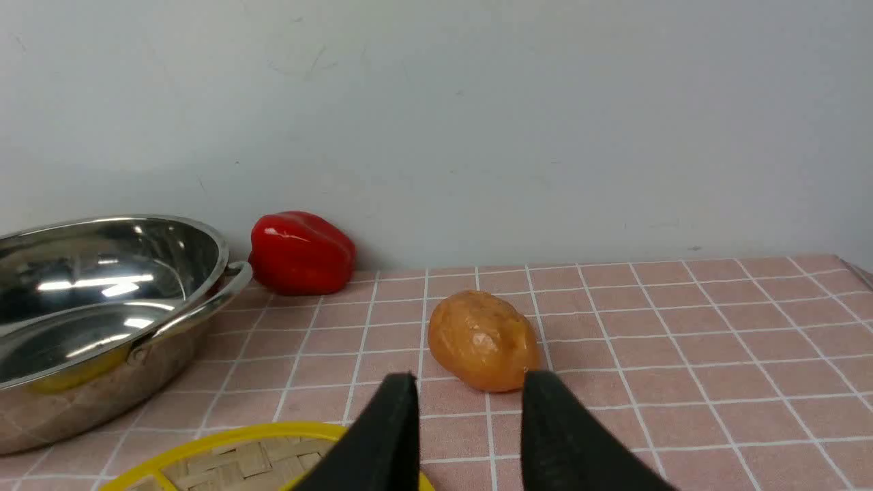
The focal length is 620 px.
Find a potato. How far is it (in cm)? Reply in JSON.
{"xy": [480, 333], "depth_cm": 41.3}
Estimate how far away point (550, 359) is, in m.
0.471
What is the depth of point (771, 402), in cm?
41.1
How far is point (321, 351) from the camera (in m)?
0.504
